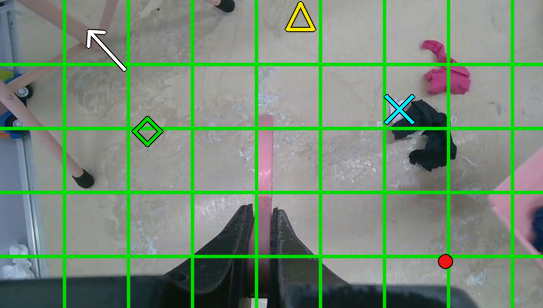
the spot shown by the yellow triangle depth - 431 mm
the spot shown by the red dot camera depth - 367 mm
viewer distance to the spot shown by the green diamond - 440 mm
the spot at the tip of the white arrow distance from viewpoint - 410 mm
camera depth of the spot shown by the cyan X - 396 mm
